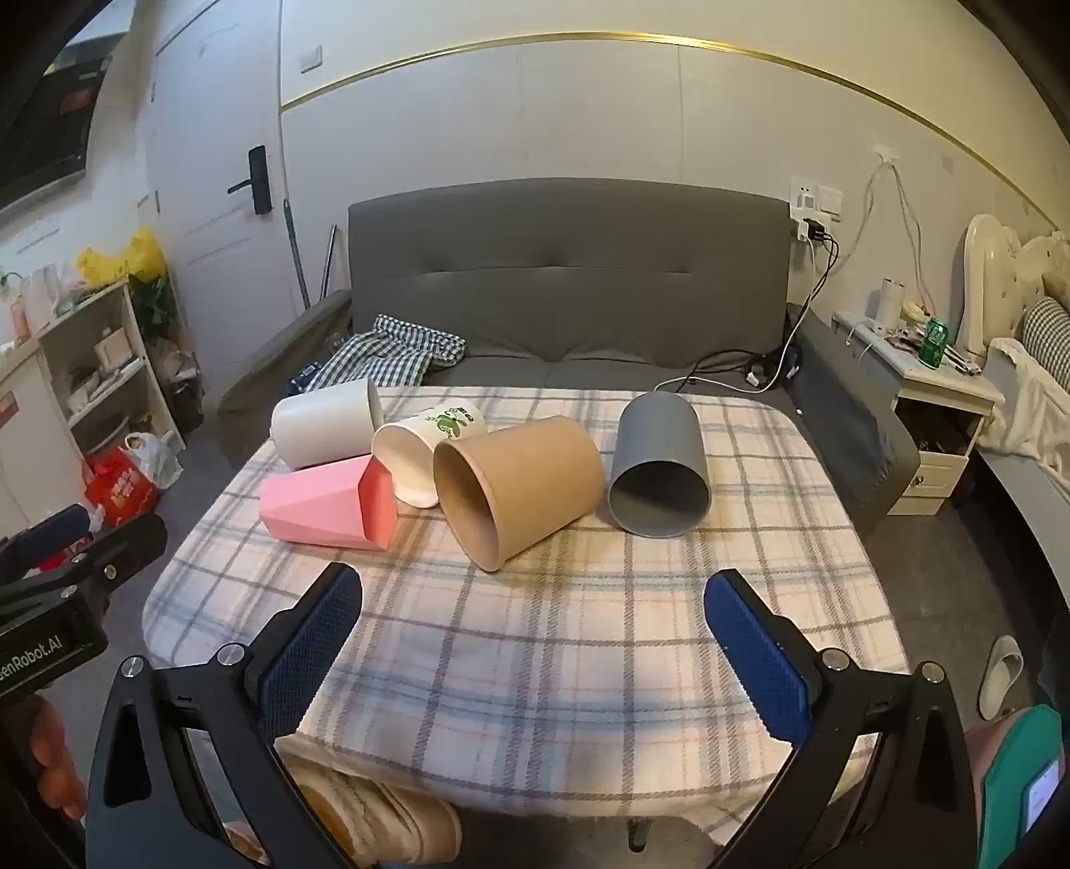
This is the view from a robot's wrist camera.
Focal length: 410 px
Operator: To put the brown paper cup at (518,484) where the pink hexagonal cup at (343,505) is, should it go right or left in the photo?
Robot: left
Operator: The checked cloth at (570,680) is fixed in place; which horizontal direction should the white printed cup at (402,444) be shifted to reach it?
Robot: right
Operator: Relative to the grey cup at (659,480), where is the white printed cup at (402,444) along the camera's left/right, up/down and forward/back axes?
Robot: 19.9 centimetres to the left, then 2.9 centimetres up, then 2.4 centimetres back
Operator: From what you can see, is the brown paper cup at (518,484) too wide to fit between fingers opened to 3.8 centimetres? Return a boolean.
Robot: true
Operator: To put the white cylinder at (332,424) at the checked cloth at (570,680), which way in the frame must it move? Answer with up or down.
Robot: down
